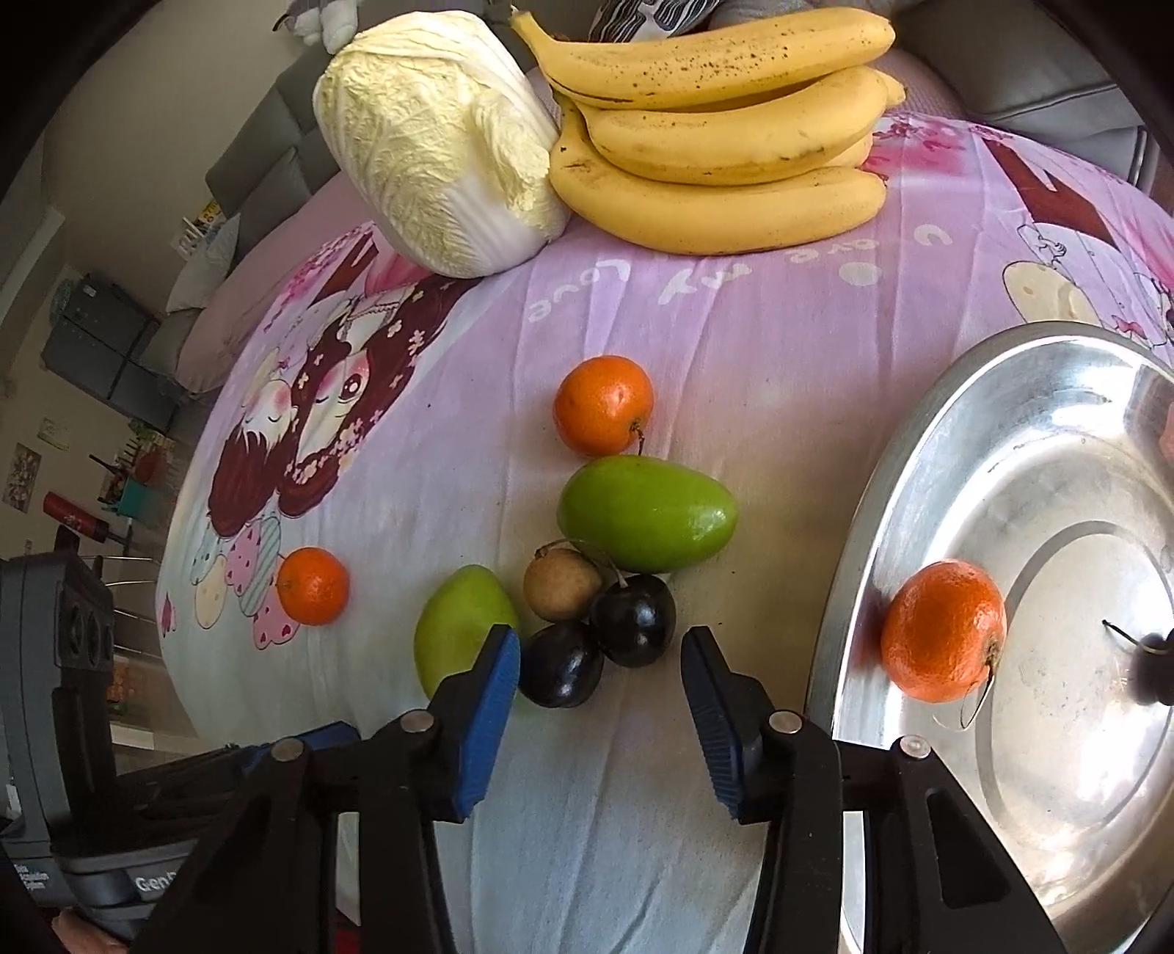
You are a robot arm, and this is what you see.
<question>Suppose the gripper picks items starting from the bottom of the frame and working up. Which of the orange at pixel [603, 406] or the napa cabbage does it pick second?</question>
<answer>The napa cabbage.</answer>
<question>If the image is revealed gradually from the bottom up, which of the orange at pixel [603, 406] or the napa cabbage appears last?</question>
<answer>The napa cabbage.</answer>
